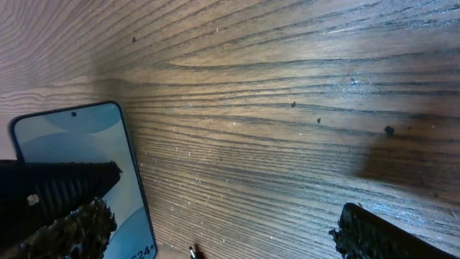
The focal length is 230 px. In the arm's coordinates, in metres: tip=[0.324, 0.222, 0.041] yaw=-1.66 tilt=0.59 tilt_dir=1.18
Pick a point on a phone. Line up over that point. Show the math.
Phone: at (74, 134)
Going straight down, the gripper lands at: (275, 169)
Gap right in the image ≈ -0.132 m
Gap up in the image ≈ 0.011 m
Image right, in the arm's axes = (cos(yaw), sin(yaw)) = (cos(-1.66), sin(-1.66)) = (-0.089, -0.996)
Image up, in the arm's axes = (-sin(yaw), cos(yaw)) = (0.996, -0.089)
Move = gap right × image right + gap up × image up = -0.132 × (-0.089, -0.996) + 0.011 × (0.996, -0.089) = (0.023, 0.130) m
Target = tip + move = (0.324, 0.222) + (0.023, 0.130) = (0.347, 0.352) m
Distance to move = √(0.023² + 0.130²) = 0.132 m
Already lined up (within 0.02 m)? 0.132 ≥ 0.02, so no
